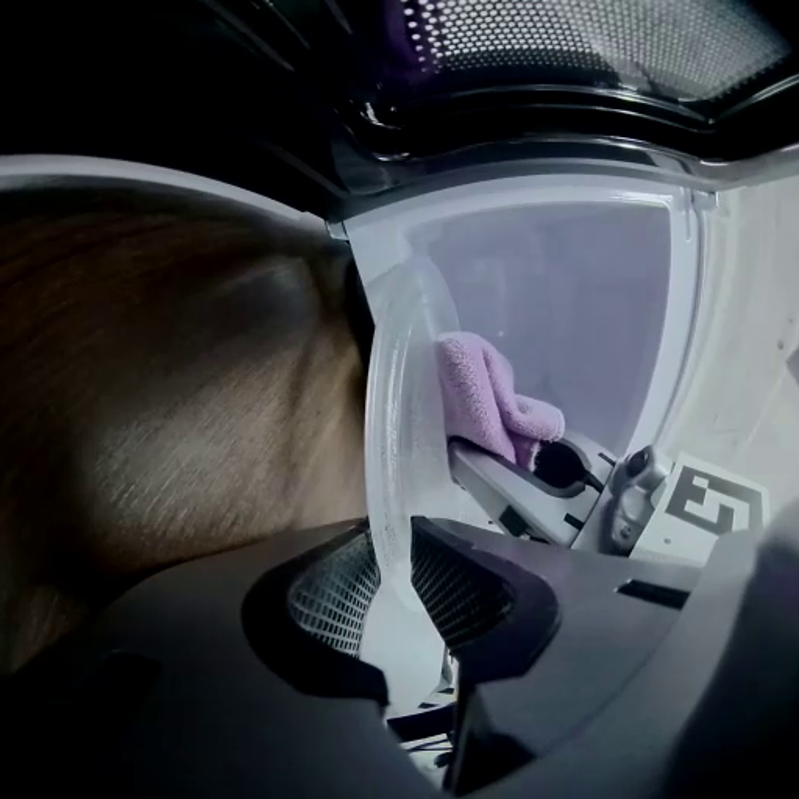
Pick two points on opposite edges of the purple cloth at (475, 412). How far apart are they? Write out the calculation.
Physical size ~ 5.5 cm
Edges: (454, 435), (512, 374)
Size in the image = sqrt((512 - 454)**2 + (435 - 374)**2) = 84 px
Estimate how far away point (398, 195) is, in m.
0.093
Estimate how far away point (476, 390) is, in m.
0.127
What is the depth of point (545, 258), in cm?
28.9
